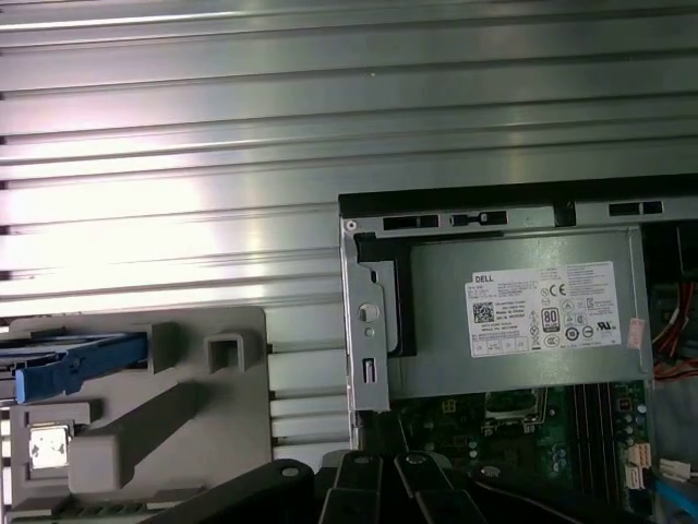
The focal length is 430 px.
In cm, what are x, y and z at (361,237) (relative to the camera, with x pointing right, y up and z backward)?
(0.6, 1.5, -20.8)

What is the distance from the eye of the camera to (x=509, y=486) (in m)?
0.099

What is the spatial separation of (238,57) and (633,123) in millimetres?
360

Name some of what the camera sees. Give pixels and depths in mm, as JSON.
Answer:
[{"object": "grey fixture", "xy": [229, 438], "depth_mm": 362}, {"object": "disk", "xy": [81, 366], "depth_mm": 247}]

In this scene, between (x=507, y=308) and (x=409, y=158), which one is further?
(x=409, y=158)

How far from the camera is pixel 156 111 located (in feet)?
1.245

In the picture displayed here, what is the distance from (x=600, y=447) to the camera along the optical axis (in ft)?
1.148

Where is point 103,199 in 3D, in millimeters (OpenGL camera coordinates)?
(-216, 60, -375)

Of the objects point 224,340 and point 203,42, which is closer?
point 224,340

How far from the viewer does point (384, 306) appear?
203mm

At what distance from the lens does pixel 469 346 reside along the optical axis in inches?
8.52

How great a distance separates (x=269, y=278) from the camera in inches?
14.74

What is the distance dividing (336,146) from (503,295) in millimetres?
221

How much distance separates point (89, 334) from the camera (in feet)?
1.185

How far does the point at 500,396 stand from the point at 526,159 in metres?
0.207

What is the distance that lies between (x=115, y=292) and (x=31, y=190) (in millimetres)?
117

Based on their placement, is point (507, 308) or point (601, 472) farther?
point (601, 472)

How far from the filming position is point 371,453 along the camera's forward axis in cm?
11.7
